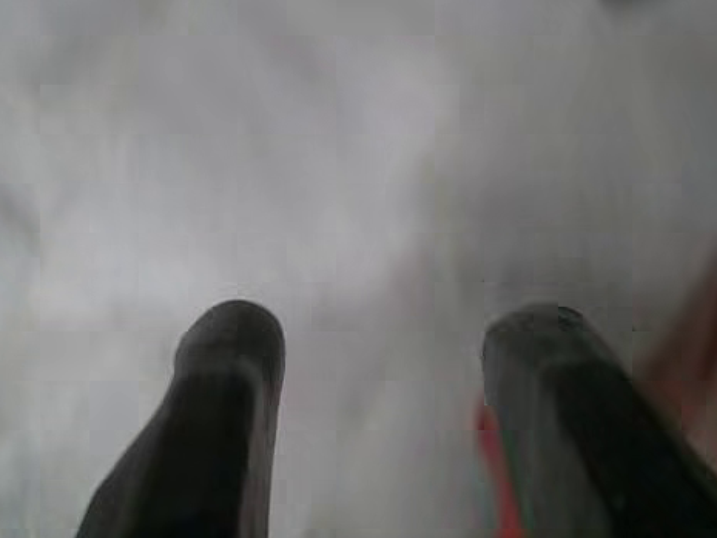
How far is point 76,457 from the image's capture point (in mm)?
640

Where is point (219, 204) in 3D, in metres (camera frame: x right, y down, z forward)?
(-0.133, -0.061, 0.592)

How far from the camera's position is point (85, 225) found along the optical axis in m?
0.583

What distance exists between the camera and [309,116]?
578 mm

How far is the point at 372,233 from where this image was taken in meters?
0.614

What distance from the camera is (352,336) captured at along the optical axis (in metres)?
0.640

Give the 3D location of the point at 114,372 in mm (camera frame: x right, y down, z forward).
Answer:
(-251, 107, 618)

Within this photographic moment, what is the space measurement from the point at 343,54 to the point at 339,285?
0.713 feet

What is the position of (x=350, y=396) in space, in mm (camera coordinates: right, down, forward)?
(-9, 142, 670)

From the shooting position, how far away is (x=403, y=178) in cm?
60.3

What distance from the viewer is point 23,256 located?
0.587 metres

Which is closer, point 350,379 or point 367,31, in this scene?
point 367,31

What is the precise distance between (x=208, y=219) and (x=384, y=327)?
208mm

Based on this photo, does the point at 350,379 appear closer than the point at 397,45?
No

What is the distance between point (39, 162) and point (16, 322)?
0.527 ft

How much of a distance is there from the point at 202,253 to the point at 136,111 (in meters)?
0.144

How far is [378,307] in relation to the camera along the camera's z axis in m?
0.634

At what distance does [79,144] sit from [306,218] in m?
0.220

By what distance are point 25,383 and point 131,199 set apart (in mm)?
225

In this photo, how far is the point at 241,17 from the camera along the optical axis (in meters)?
0.553
